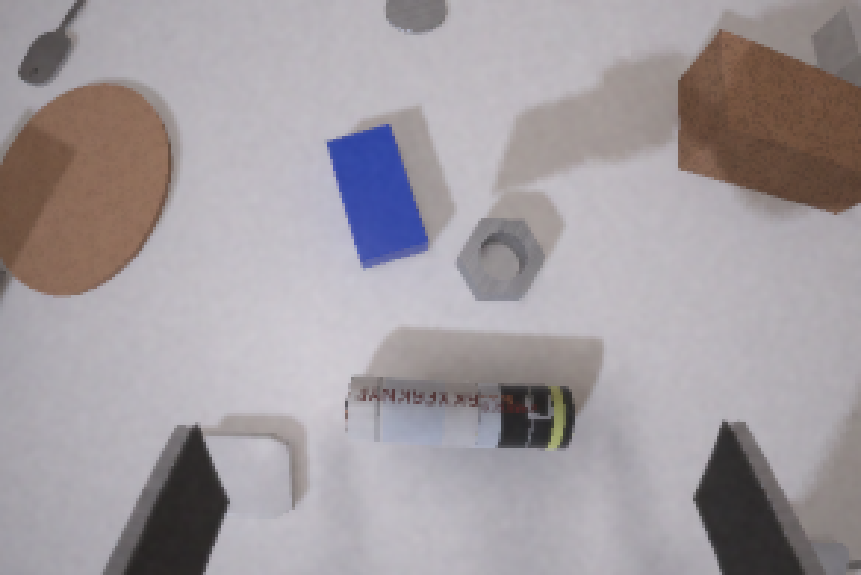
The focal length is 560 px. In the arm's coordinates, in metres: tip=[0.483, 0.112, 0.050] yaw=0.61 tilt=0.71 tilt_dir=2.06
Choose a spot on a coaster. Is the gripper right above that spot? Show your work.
Coaster: at (81, 190)
Going straight down, the gripper lands at: (436, 441)
Offset right in the image ≈ -0.142 m
Offset up in the image ≈ 0.086 m
Image right, in the arm's axes = (cos(yaw), sin(yaw)) = (cos(0.61), sin(0.61)) = (0.820, 0.573)
Image up, in the arm's axes = (-sin(yaw), cos(yaw)) = (-0.573, 0.820)
Move = offset right × image right + offset up × image up = -0.142 × (0.820, 0.573) + 0.086 × (-0.573, 0.820) = (-0.166, -0.011) m
Target = tip + move = (0.483, 0.112) + (-0.166, -0.011) = (0.317, 0.101) m
Length of the move = √((-0.166)² + (-0.011)²) = 0.166 m
Lined up (within 0.02 m)? 0.166 ≥ 0.02, so no
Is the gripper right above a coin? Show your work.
Coin: at (414, 10)
Going straight down, the gripper lands at: (436, 441)
Offset right in the image ≈ -0.010 m
Offset up in the image ≈ 0.168 m
Image right, in the arm's axes = (cos(yaw), sin(yaw)) = (cos(0.61), sin(0.61)) = (0.820, 0.573)
Image up, in the arm's axes = (-sin(yaw), cos(yaw)) = (-0.573, 0.820)
Move = offset right × image right + offset up × image up = -0.010 × (0.820, 0.573) + 0.168 × (-0.573, 0.820) = (-0.104, 0.132) m
Target = tip + move = (0.483, 0.112) + (-0.104, 0.132) = (0.379, 0.244) m
Length of the move = √((-0.104)² + 0.132²) = 0.168 m
Lined up (within 0.02 m)? 0.168 ≥ 0.02, so no
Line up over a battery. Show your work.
Battery: at (458, 414)
Going straight down, the gripper lands at: (436, 441)
Offset right in the image ≈ 0.006 m
Offset up in the image ≈ 0.008 m
Image right, in the arm's axes = (cos(yaw), sin(yaw)) = (cos(0.61), sin(0.61)) = (0.820, 0.573)
Image up, in the arm's axes = (-sin(yaw), cos(yaw)) = (-0.573, 0.820)
Move = offset right × image right + offset up × image up = 0.006 × (0.820, 0.573) + 0.008 × (-0.573, 0.820) = (0.000, 0.010) m
Target = tip + move = (0.483, 0.112) + (0.000, 0.010) = (0.483, 0.122) m
Length of the move = √(0.000² + 0.010²) = 0.010 m
Lined up already (within 0.02 m)? 0.010 < 0.02, so yes
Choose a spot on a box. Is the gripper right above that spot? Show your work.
Box: at (782, 128)
Going straight down, the gripper lands at: (436, 441)
Offset right in the image ≈ 0.125 m
Offset up in the image ≈ 0.103 m
Image right, in the arm's axes = (cos(yaw), sin(yaw)) = (cos(0.61), sin(0.61)) = (0.820, 0.573)
Image up, in the arm's axes = (-sin(yaw), cos(yaw)) = (-0.573, 0.820)
Move = offset right × image right + offset up × image up = 0.125 × (0.820, 0.573) + 0.103 × (-0.573, 0.820) = (0.043, 0.156) m
Target = tip + move = (0.483, 0.112) + (0.043, 0.156) = (0.526, 0.268) m
Length of the move = √(0.043² + 0.156²) = 0.162 m
Lined up (within 0.02 m)? 0.162 ≥ 0.02, so no
